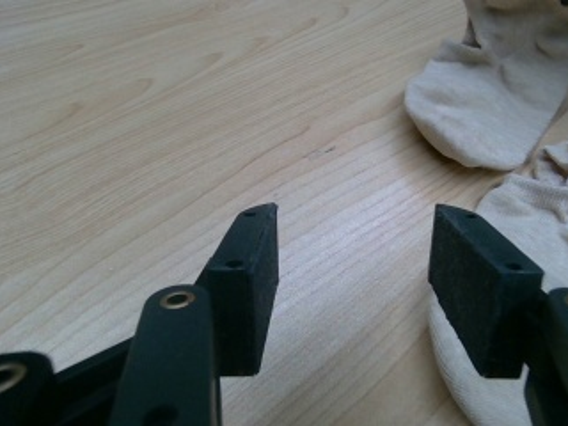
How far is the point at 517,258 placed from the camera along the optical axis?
0.071 m

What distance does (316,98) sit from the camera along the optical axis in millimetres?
232

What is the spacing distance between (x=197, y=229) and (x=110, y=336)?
5.3 cm

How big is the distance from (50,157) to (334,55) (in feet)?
0.590

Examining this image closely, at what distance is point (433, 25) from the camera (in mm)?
288

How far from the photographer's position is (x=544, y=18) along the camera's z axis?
0.671ft

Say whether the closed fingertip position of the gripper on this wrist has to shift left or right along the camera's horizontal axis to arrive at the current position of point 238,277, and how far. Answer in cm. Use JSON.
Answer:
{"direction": "left", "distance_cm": 2.8}

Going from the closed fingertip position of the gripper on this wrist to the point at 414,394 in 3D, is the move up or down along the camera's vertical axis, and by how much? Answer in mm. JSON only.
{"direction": "down", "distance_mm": 55}

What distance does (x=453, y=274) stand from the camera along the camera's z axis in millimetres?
87

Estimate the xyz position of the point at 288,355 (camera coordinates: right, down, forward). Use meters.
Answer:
(0.002, 0.052, 0.139)

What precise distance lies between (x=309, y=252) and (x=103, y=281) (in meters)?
0.083

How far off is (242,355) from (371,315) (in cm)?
8.2

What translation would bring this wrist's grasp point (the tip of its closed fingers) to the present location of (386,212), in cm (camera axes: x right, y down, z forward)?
(2.9, -0.8, 6.6)

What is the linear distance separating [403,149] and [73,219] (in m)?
0.164

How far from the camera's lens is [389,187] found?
0.616 feet

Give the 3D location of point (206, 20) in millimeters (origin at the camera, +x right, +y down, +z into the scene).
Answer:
(-56, -142, 290)

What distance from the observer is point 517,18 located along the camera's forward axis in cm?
21.0

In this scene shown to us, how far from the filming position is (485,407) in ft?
0.411

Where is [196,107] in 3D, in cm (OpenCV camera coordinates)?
(-5.0, -6.1, 22.6)

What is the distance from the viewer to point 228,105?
227 millimetres

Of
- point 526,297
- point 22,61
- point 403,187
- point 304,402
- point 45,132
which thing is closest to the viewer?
point 526,297

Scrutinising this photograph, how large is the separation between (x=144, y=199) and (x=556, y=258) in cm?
18.9

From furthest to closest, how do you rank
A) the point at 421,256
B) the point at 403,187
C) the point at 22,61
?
the point at 22,61, the point at 403,187, the point at 421,256

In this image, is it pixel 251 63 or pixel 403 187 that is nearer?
pixel 403 187

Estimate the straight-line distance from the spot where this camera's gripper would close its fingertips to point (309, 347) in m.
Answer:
0.052

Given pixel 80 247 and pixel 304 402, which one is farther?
pixel 80 247

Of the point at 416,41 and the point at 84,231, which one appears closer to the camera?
the point at 84,231
